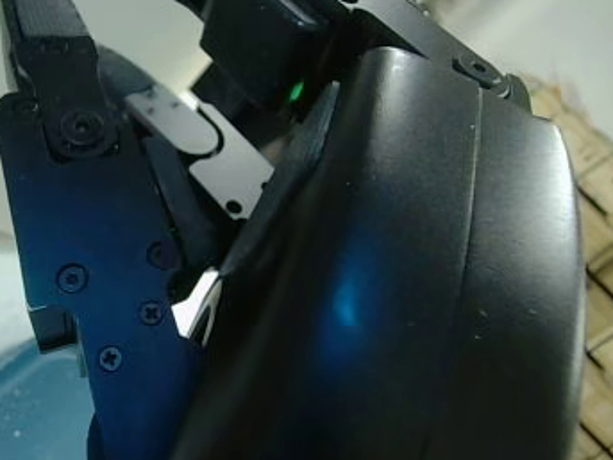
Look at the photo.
(1) Depth-wise, which is further back, point (79, 453) or point (574, 294)?
Options: point (79, 453) | point (574, 294)
Solution: point (79, 453)
(2) Depth reading at point (109, 383)?
Options: 1.5 cm | 0.7 cm | 6.6 cm | 3.2 cm
Solution: 6.6 cm
(3) Estimate, in the real 3D scene, the distance from point (574, 294) to point (79, 453).
Options: 20.0 cm | 42.6 cm
Solution: 20.0 cm
